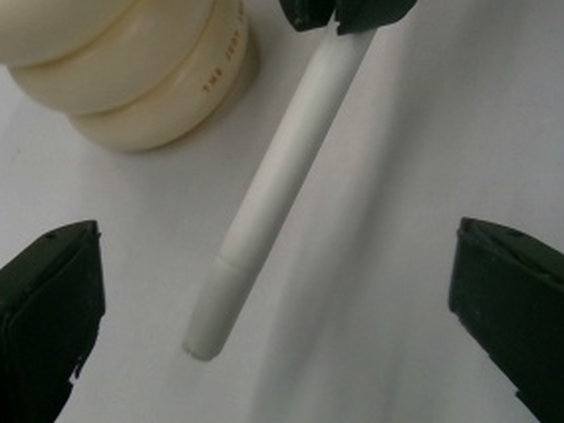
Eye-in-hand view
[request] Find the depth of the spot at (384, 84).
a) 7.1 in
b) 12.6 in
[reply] a
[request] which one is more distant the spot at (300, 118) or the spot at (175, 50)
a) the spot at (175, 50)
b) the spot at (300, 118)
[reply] a
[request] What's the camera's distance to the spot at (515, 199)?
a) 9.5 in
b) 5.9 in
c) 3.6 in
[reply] b
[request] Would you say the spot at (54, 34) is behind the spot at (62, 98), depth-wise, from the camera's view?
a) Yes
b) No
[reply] b
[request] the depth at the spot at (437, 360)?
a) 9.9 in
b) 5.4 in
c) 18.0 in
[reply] b
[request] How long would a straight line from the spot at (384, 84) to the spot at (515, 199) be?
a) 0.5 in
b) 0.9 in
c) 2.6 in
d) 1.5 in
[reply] c
